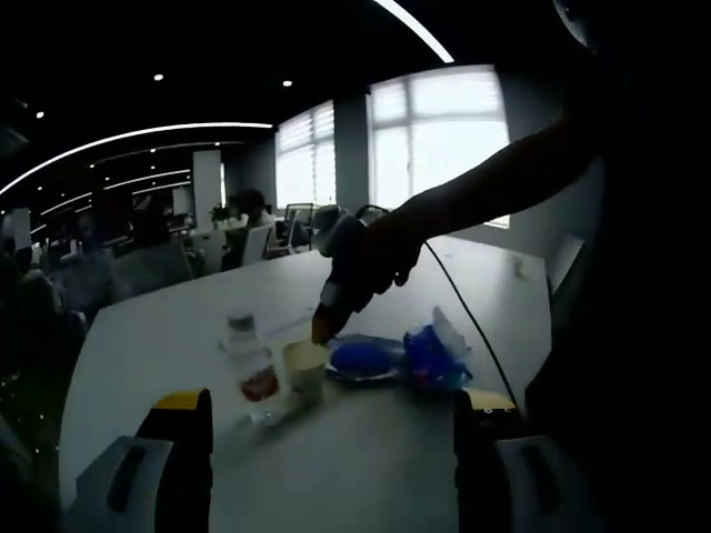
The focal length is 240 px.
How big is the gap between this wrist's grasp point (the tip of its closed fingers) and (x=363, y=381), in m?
0.28

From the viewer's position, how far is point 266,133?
4.09 metres

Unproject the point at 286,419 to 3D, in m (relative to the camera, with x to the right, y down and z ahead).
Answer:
(-0.088, 0.203, 0.299)

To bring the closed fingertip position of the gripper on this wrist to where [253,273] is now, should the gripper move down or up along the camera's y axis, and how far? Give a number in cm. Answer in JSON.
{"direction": "up", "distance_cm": 8.4}

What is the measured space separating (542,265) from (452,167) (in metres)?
1.58

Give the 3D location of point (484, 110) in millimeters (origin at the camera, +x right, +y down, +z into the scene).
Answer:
(1312, -1616, 1473)

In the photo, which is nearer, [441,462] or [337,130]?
[441,462]

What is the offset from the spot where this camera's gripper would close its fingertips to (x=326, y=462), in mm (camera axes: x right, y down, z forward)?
(-22, 177, 108)

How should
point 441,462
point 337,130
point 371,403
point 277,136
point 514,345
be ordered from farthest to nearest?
point 277,136 → point 337,130 → point 514,345 → point 371,403 → point 441,462

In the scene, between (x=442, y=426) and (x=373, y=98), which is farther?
(x=373, y=98)

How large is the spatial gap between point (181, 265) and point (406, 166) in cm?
244.4

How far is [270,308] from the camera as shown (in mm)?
624

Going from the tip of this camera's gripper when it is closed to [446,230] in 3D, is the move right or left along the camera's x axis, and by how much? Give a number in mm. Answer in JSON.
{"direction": "right", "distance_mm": 122}

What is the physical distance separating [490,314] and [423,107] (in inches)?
97.98

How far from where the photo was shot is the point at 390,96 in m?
2.16

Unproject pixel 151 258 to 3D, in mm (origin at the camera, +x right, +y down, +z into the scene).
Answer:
(-1059, -130, 958)

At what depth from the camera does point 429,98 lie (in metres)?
1.84

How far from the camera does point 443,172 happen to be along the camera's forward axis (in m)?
2.11

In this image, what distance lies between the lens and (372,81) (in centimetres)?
220.1

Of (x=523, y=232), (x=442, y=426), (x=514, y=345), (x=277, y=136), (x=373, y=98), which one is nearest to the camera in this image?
(x=442, y=426)

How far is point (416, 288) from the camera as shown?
2.292ft

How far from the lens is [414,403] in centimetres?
31.6

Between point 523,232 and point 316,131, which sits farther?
point 316,131

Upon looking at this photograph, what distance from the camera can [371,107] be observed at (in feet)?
7.94

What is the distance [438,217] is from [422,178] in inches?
96.20

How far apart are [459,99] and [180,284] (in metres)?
2.72

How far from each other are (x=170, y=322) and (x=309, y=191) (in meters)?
3.67
